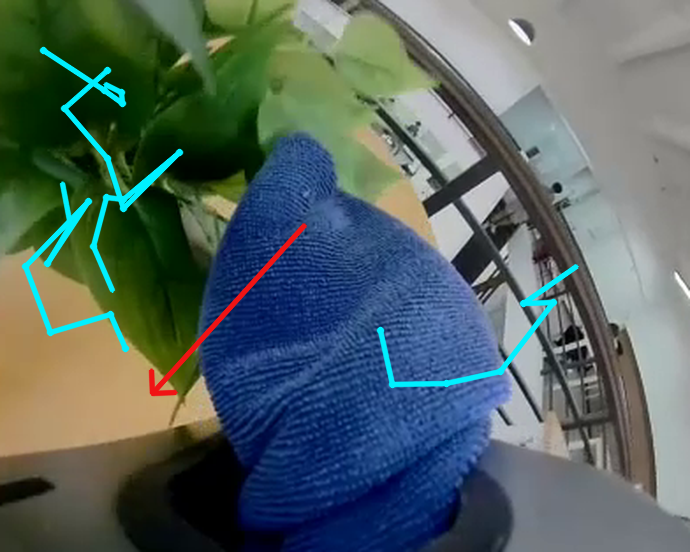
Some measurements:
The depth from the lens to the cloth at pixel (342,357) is 64 mm.
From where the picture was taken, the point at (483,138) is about 660 mm away.
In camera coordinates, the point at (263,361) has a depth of 66 mm.
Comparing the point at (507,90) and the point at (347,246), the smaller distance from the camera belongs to the point at (347,246).
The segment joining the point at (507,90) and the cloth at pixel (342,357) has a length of 5687 mm.
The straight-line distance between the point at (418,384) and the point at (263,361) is 40 mm.
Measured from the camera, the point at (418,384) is 63 mm away.
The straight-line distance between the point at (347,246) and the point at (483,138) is 789 mm.
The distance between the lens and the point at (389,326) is 68 mm.
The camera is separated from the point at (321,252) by 79 mm.
